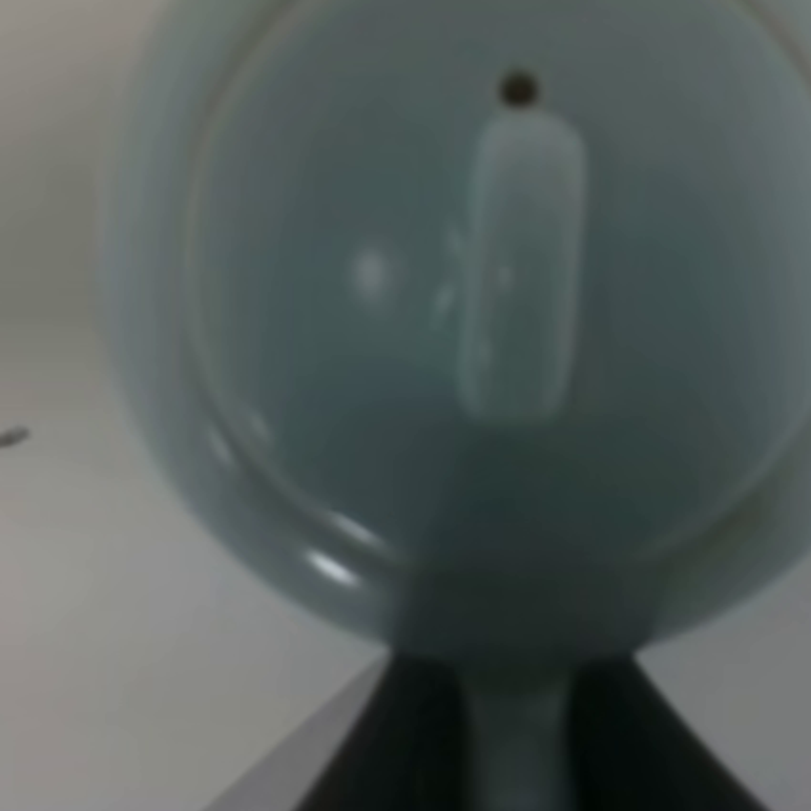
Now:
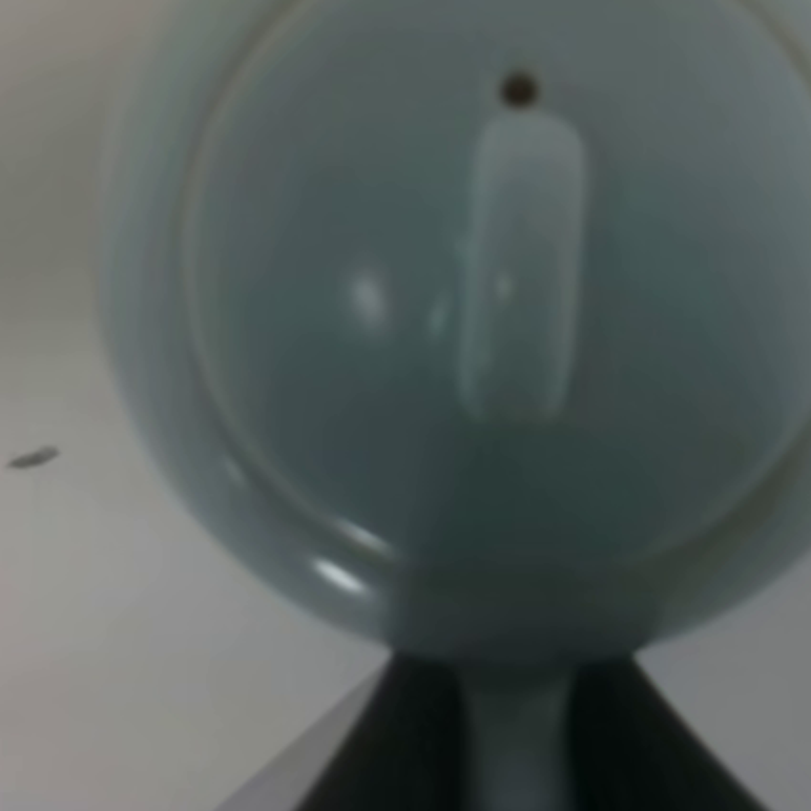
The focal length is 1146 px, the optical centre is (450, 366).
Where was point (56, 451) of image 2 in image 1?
[29, 430]
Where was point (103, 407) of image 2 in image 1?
[79, 389]
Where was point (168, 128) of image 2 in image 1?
[157, 100]
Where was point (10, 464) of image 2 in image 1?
out of view
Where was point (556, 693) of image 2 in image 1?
on the gripper
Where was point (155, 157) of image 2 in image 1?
[143, 128]
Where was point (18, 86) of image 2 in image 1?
[13, 51]
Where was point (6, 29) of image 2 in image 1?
out of view
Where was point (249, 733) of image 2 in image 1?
[207, 752]
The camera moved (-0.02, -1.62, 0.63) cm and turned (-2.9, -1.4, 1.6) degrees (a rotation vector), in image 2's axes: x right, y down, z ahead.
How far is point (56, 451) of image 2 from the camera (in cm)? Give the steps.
In image 1: (29, 430)
Lens distortion: small
Corrected for the turn = (29, 430) rotated by (2.9, 1.4, -1.6) degrees = (62, 383)
Parallax in y = 383 - 451 = -68 px
Pixels from centre = 383 - 366 = 17 px
Depth = (focal length · move down - pixels from centre · move ahead) / parallax = (1146 · (-1.62) - 17 · 0.63) / (-68) = (-1856.52 - 10.71) / (-68) = -1867.23 / (-68) = 27.5 cm
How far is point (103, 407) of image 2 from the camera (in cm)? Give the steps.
In image 1: (79, 389)
Lens distortion: small
Corrected for the turn = (79, 389) rotated by (2.9, 1.4, -1.6) degrees = (110, 341)
Parallax in y = 341 - 407 = -66 px
Pixels from centre = 341 - 366 = -25 px
Depth = (focal length · move down - pixels from centre · move ahead) / parallax = (1146 · (-1.62) - (-25) · 0.63) / (-66) = (-1856.52 - (-15.75)) / (-66) = -1840.77 / (-66) = 27.9 cm
